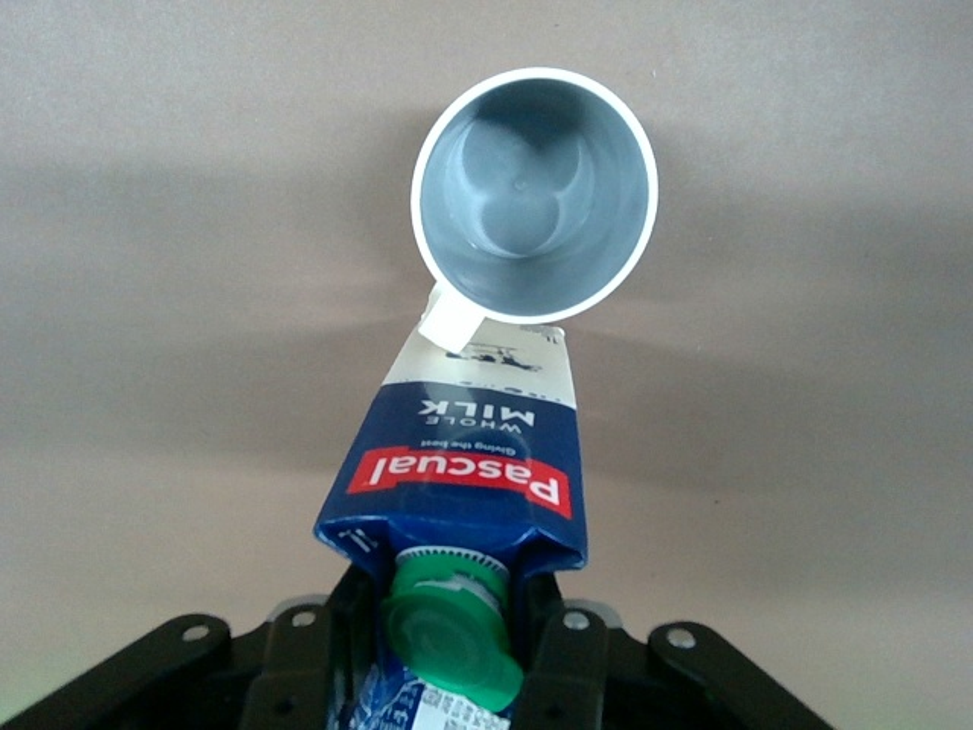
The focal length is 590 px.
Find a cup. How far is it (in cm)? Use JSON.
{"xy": [535, 181], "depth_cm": 27.0}
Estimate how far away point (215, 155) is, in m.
0.28
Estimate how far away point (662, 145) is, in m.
0.27
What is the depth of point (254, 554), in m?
0.36
